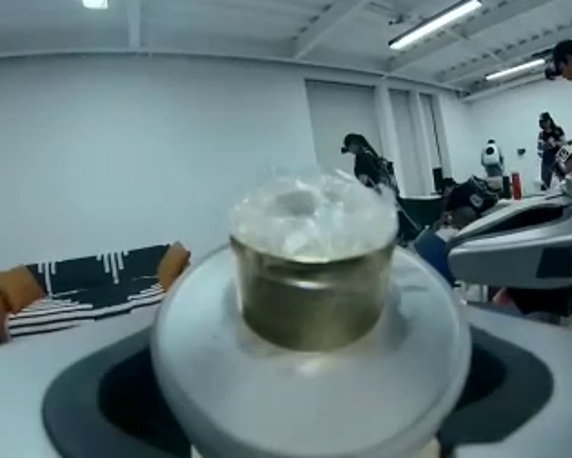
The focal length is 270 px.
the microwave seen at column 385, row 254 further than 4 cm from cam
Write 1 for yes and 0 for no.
not found
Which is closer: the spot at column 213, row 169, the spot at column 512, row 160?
the spot at column 213, row 169
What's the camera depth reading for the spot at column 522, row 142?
440 cm
